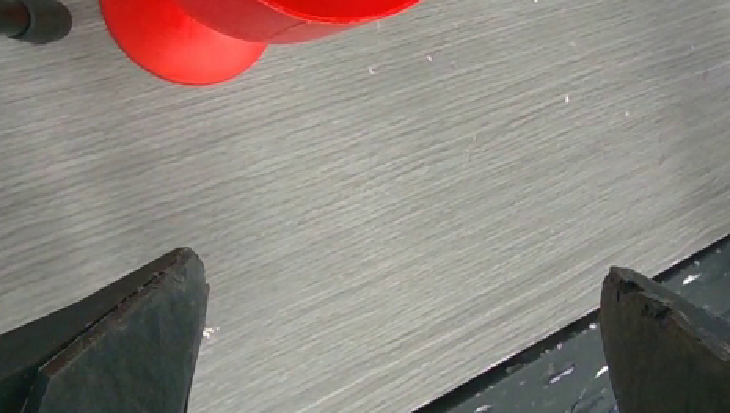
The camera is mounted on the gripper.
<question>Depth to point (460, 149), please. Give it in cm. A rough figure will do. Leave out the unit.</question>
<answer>36</answer>
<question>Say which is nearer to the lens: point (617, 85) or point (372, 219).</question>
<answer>point (372, 219)</answer>
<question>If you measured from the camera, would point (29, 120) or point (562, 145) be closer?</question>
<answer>point (29, 120)</answer>
